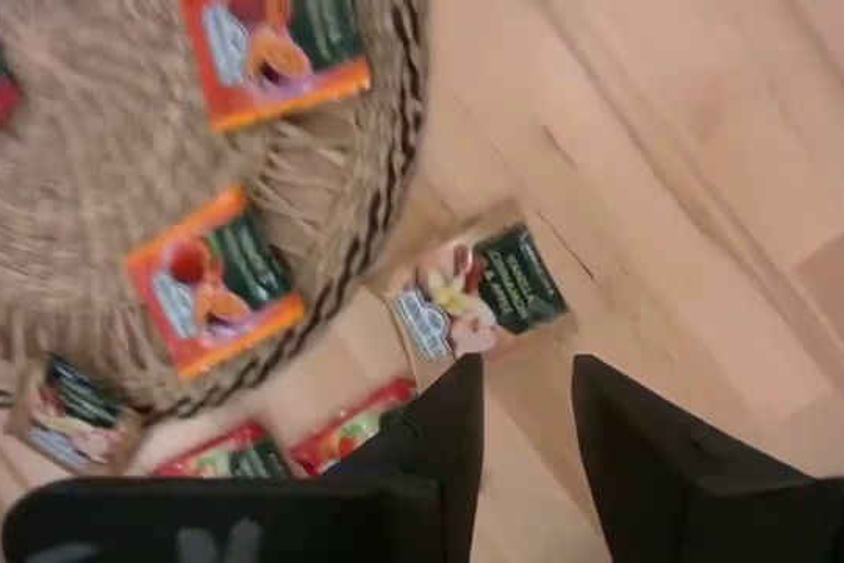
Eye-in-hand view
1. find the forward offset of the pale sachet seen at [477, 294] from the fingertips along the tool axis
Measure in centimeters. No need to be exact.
Roughly 11 cm.
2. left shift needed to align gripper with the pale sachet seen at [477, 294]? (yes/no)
Yes.
